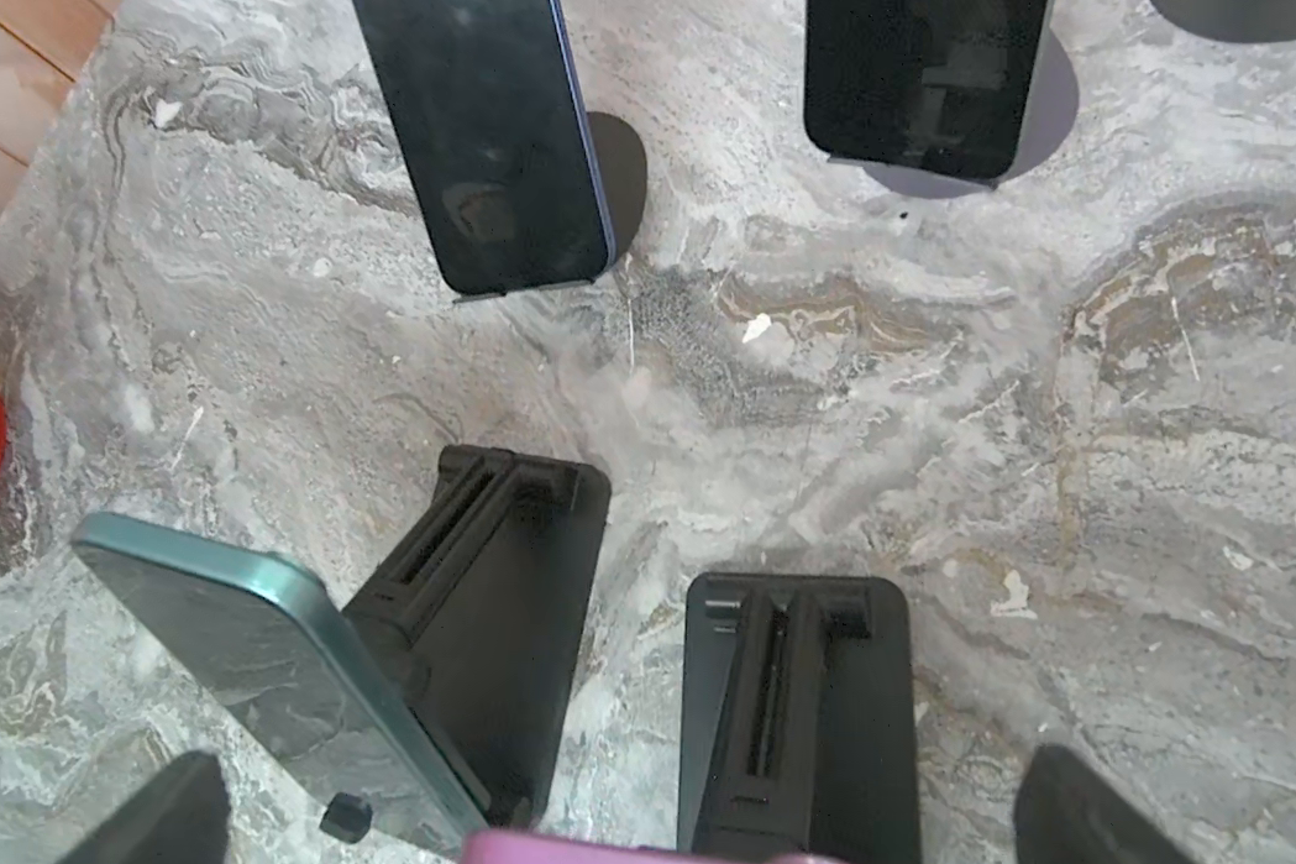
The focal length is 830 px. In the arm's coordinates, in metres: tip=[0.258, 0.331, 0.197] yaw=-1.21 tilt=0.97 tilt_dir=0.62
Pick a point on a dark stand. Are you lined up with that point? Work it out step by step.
Dark stand: pixel (482, 549)
Going straight down, the gripper lands at: (810, 784)
Error right in the picture ≈ -0.106 m
Error up in the picture ≈ 0.062 m
Picture right, in the arm's axes = (cos(yaw), sin(yaw)) = (cos(-1.21), sin(-1.21)) = (0.353, -0.936)
Picture up, in the arm's axes = (-sin(yaw), cos(yaw)) = (0.936, 0.353)
Move = error right · picture right + error up · picture up = -0.106 · (0.353, -0.936) + 0.062 · (0.936, 0.353) = (0.021, 0.121) m
Target = tip + move = (0.258, 0.331) + (0.021, 0.121) = (0.279, 0.452) m
Distance to move = √(0.021² + 0.121²) = 0.123 m
Lined up (within 0.02 m)? 0.123 ≥ 0.02, so no
